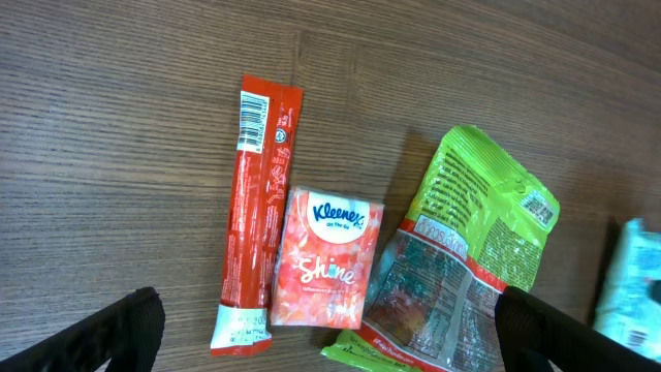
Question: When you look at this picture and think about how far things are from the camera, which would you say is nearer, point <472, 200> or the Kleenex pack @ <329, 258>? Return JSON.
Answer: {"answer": "Kleenex pack @ <329, 258>"}

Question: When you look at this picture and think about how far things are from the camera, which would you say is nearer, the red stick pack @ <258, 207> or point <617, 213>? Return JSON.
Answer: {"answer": "red stick pack @ <258, 207>"}

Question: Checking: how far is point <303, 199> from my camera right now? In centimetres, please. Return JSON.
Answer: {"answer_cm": 17.7}

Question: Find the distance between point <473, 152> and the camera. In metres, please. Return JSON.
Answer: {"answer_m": 0.222}

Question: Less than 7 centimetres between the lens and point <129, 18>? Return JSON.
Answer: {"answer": false}

